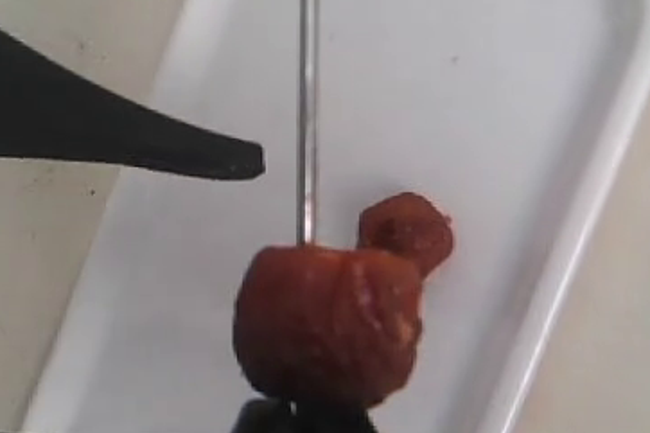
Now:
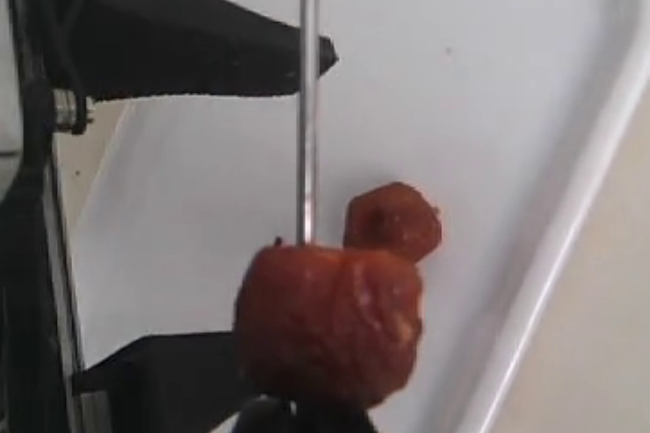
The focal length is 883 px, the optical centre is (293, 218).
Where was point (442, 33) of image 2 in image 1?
[447, 43]
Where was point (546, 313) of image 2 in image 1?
[561, 319]
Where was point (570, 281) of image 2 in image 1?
[584, 286]
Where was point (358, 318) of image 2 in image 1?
moved
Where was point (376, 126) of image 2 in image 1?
[384, 138]
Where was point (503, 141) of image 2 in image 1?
[512, 148]
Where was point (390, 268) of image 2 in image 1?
moved
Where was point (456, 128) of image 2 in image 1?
[465, 137]
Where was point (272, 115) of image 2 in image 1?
[281, 130]
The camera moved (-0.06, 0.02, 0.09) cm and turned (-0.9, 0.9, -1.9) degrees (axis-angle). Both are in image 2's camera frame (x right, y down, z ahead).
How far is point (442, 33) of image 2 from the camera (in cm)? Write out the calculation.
Same point in image 1: (447, 43)
Lens distortion: small
Corrected for the turn = (447, 43) rotated by (0.9, -0.9, 1.9) degrees = (439, 34)
Disparity in x = 439 - 442 = -3 px, too small to triangulate
Depth ≈ 25.7 cm
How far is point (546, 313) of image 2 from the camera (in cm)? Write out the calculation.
Same point in image 1: (561, 319)
Lens distortion: small
Corrected for the turn = (561, 319) rotated by (0.9, -0.9, 1.9) degrees = (542, 313)
Disparity in x = 542 - 546 = -4 px, too small to triangulate
Depth ≈ 21.6 cm
